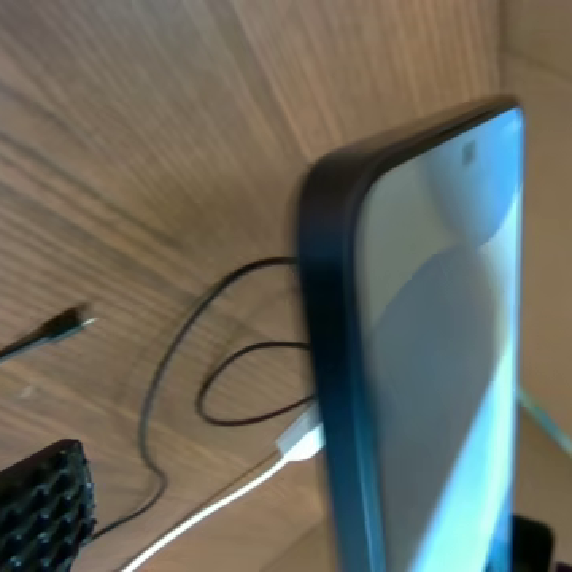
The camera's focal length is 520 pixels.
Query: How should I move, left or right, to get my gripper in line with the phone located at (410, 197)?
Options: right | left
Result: right
